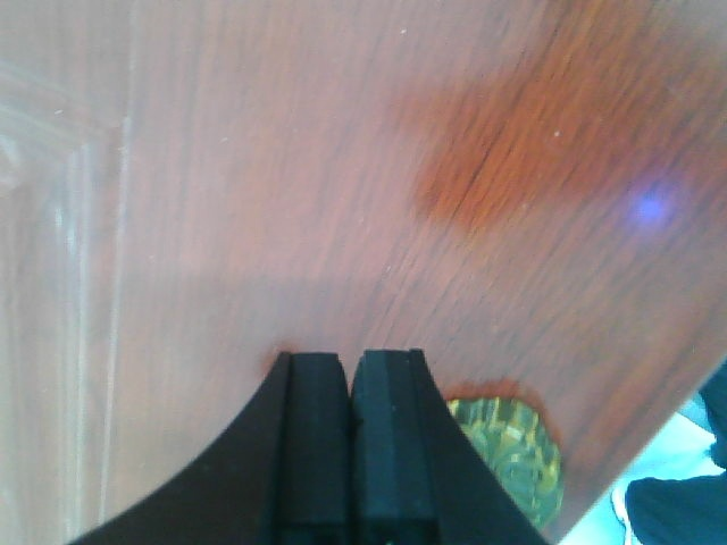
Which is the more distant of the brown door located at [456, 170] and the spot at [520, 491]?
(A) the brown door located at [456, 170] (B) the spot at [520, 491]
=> (B) the spot at [520, 491]
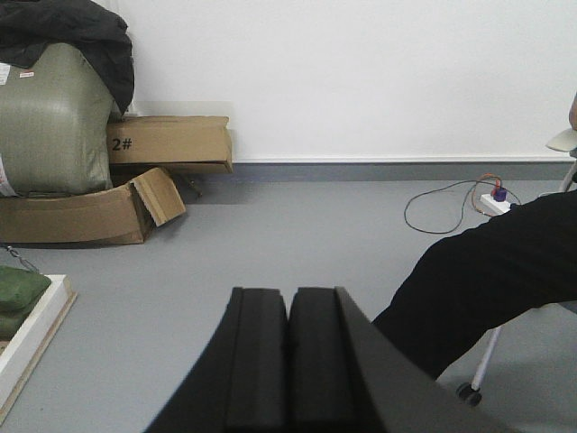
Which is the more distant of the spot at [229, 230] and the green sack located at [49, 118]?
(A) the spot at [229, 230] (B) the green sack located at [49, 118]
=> (A) the spot at [229, 230]
